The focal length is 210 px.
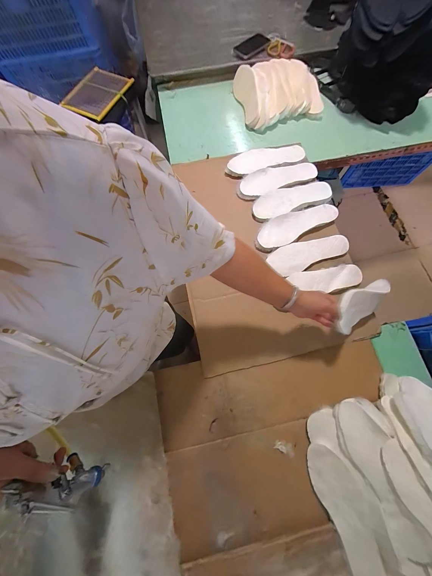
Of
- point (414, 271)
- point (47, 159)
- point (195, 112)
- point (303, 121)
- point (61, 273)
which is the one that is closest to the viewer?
point (47, 159)

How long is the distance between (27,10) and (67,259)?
1.923 metres

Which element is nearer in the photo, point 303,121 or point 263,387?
point 263,387

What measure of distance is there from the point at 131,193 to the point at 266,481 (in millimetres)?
639

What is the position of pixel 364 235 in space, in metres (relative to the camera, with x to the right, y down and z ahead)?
(1.068, -0.380, 1.526)

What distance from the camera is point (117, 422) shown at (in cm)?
51.3

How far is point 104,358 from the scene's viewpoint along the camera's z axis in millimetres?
263

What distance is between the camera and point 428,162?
1.368 meters

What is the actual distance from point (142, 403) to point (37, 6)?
6.631 ft

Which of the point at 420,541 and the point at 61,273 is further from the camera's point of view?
the point at 420,541

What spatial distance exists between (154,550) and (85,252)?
0.619 m

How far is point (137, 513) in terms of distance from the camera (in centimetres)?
45.2

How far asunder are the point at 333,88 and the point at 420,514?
1301 mm

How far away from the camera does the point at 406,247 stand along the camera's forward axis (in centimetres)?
145.0

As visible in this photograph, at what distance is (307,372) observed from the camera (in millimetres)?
556

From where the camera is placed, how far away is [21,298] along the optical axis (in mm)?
174

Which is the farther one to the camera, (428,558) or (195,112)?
(195,112)

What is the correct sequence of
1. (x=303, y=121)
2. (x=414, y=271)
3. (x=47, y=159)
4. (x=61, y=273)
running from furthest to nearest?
1. (x=414, y=271)
2. (x=303, y=121)
3. (x=61, y=273)
4. (x=47, y=159)

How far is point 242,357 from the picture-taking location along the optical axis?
1.860 ft

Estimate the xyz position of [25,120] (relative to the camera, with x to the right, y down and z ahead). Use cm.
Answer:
(-12.6, -11.1, 14.0)

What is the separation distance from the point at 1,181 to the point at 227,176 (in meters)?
0.699

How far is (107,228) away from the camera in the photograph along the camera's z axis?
186 mm

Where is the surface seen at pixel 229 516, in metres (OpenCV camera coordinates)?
(0.030, 0.500, 0.465)
